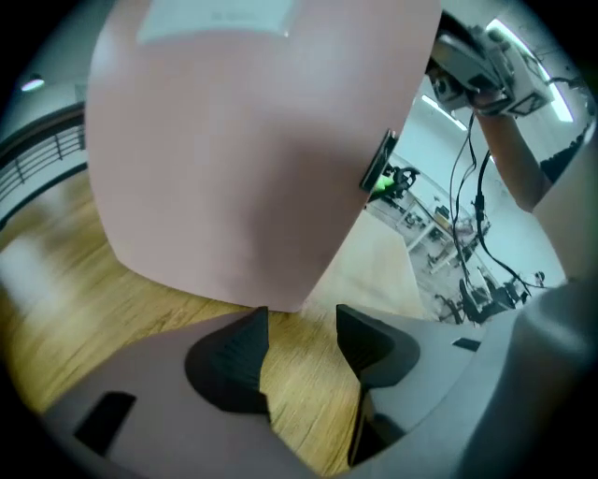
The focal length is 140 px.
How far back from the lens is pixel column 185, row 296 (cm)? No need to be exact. Its depth is about 13 centimeters.
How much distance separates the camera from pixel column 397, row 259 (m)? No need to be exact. Maybe 0.35 meters.
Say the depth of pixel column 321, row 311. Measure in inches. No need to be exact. I'd say 7 inches.
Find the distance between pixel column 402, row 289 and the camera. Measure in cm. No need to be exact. Close to 26 centimeters.
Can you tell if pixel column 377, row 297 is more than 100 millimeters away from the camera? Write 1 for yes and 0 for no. 1
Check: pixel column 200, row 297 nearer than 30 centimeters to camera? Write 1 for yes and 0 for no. 1
